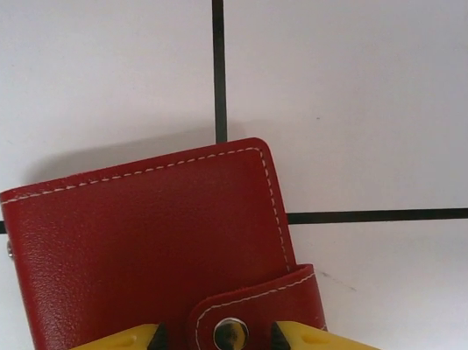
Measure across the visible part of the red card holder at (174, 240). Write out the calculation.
True span ≈ 7.8 cm
Opposite edges: (30, 328), (311, 267)
Span in the image = √((311 - 30)² + (328 - 267)²) = 288 px
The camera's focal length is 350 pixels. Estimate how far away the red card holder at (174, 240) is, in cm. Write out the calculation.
Depth = focal length × true span / span in the image = 350 × 7.8 / 288 = 9.5 cm
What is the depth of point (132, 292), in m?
0.093
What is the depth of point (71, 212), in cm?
9.2
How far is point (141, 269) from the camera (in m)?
0.093
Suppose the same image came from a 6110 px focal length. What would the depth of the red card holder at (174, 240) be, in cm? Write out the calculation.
Depth = focal length × true span / span in the image = 6110 × 7.8 / 288 = 165.5 cm
